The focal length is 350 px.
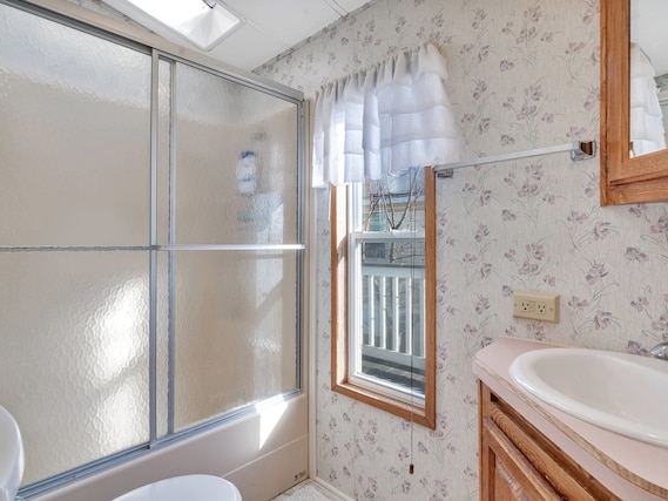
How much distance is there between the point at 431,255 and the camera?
1.43m

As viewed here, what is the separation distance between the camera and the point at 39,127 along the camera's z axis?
116cm

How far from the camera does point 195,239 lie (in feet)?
5.00

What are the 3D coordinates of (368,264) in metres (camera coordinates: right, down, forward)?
(0.18, 0.08, 1.85)

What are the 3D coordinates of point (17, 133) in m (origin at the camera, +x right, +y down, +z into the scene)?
(-1.00, -0.37, 1.12)

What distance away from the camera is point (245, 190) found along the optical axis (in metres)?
1.69

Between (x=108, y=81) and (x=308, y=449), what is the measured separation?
6.40 ft

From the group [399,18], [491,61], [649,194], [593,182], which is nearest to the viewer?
[649,194]

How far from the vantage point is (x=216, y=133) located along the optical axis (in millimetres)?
1590

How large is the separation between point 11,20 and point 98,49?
23 centimetres

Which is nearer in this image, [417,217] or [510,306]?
[510,306]

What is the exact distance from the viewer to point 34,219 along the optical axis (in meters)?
1.15

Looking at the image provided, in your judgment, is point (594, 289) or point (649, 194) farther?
point (594, 289)

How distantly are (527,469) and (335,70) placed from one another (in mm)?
1839

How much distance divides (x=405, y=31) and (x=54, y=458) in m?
2.12

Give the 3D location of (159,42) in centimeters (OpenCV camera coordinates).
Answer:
(-69, -82, 138)

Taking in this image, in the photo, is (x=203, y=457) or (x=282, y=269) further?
(x=282, y=269)

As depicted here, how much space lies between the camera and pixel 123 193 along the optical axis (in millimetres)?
1325

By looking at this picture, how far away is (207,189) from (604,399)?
157 centimetres

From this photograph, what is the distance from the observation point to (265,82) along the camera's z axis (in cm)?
174

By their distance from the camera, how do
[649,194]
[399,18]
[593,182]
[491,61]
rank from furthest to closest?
1. [399,18]
2. [491,61]
3. [593,182]
4. [649,194]

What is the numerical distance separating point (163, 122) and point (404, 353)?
153 cm

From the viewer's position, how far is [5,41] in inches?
43.4
